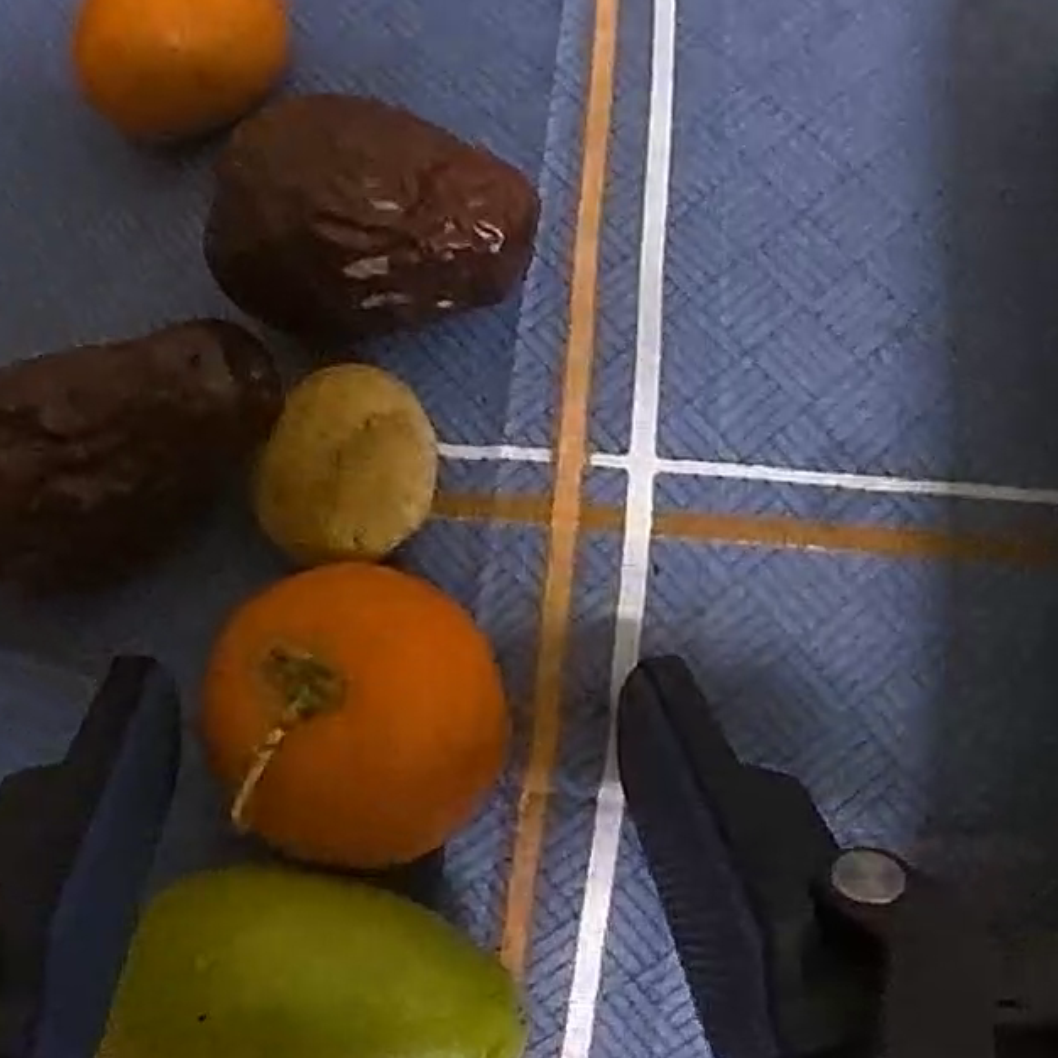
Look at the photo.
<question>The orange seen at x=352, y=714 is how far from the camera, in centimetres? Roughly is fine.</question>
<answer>roughly 10 centimetres</answer>
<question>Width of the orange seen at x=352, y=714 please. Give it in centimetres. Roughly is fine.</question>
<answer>roughly 3 centimetres</answer>
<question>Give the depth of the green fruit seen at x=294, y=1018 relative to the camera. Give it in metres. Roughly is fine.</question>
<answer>roughly 0.09 metres</answer>
